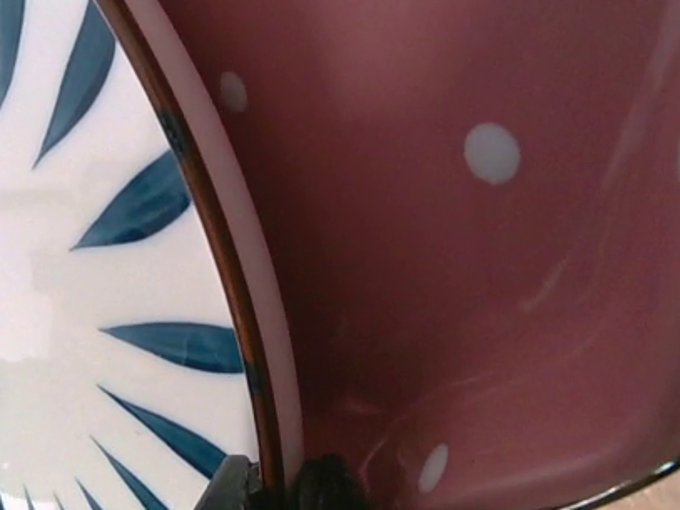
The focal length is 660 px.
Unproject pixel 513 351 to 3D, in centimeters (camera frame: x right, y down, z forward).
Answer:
(2.4, 1.3, 9.3)

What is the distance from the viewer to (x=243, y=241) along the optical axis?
7.9cm

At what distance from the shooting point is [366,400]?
4.11 inches

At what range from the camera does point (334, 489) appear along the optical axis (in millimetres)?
80

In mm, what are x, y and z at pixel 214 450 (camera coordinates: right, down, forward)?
(-20, 32, 105)

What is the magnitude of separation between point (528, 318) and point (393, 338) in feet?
0.067

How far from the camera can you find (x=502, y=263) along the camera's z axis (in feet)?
0.294

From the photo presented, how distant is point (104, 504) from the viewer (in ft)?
0.457

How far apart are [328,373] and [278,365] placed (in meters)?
0.027

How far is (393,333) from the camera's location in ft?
0.330

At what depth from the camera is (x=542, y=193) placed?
84 mm

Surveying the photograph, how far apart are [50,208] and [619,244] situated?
0.093 metres

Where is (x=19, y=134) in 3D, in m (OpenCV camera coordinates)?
(-0.058, -0.022, 0.113)

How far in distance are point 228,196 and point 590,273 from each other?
1.83 inches

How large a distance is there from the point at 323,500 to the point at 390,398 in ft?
0.090

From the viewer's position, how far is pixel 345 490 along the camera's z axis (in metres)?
0.079

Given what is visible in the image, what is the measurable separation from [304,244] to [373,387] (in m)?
0.025

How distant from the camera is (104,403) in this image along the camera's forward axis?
0.416 ft
